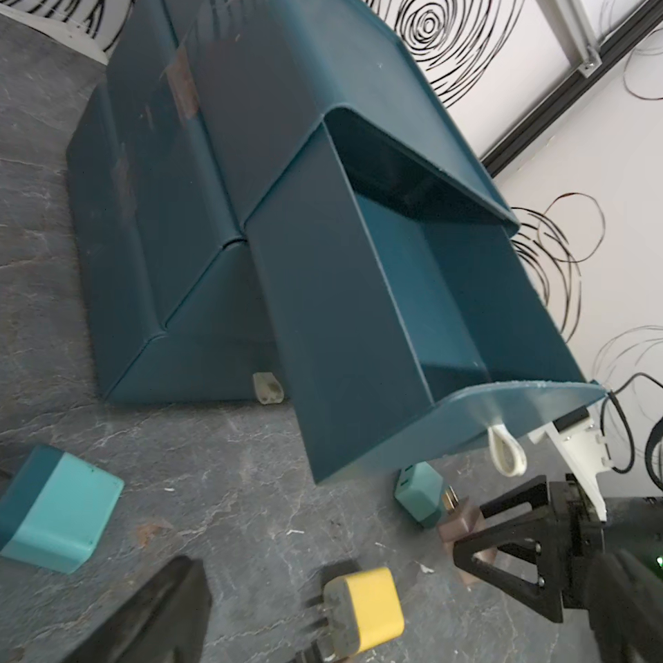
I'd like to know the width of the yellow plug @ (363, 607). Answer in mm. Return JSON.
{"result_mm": 48}

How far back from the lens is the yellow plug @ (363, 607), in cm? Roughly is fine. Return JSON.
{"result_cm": 30}

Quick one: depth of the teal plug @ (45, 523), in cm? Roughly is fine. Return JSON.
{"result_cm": 21}

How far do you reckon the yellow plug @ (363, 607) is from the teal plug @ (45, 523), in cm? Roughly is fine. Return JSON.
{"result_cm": 19}

